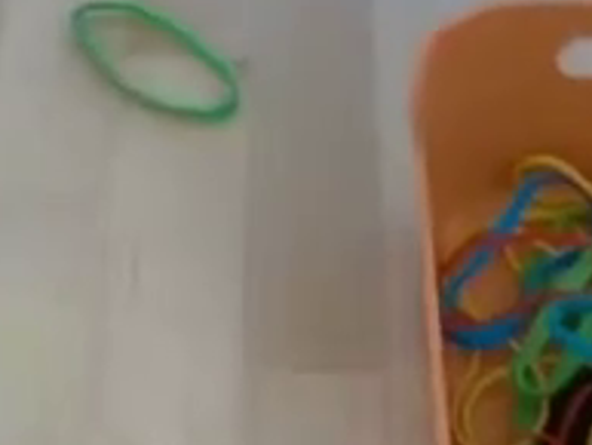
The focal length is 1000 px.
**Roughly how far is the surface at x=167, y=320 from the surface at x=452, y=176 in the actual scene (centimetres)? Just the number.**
10.4

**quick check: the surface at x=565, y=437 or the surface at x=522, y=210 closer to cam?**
surface at x=565, y=437

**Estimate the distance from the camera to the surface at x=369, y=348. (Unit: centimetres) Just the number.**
31.6

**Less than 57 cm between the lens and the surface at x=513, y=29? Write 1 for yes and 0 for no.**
1

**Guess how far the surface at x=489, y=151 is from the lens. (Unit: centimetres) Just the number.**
32.7

